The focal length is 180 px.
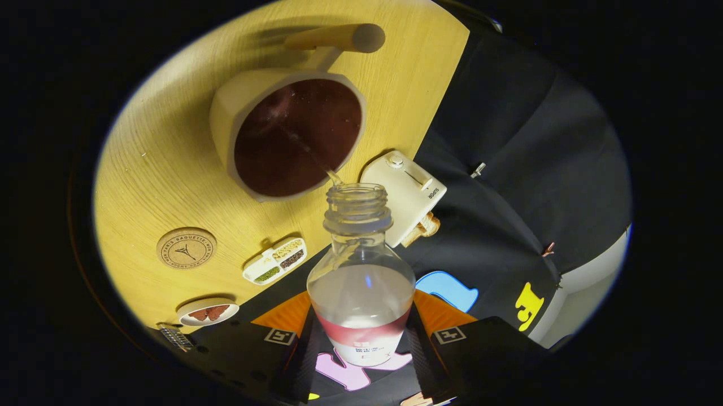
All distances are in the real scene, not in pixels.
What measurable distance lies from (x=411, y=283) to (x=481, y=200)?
101.7 centimetres

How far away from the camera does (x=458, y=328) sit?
66mm

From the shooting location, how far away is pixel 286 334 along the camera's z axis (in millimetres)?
65

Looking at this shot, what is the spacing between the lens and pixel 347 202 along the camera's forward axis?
0.275 feet

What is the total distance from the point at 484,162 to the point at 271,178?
108.2cm

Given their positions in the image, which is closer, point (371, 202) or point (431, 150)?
point (371, 202)

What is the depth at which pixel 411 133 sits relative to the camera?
0.434 m

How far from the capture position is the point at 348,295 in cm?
8.4

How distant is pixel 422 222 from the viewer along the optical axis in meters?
0.398

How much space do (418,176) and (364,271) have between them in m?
0.318

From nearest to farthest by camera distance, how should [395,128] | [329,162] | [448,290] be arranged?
[329,162], [395,128], [448,290]

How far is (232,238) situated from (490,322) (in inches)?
12.21

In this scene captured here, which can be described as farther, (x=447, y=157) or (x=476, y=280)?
(x=447, y=157)

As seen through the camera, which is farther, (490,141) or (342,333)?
(490,141)

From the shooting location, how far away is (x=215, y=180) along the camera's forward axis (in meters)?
0.142

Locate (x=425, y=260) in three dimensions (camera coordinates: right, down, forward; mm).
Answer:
(235, 225, 680)

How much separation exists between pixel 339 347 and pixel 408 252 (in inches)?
24.25

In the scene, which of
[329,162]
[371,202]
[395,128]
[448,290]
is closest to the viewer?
[371,202]

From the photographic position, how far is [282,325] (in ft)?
0.257

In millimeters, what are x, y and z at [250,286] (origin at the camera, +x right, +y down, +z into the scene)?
(-302, 229, 377)

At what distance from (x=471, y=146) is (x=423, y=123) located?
0.609m

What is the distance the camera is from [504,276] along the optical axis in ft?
2.247

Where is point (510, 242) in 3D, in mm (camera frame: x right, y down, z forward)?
(813, 205, 792)
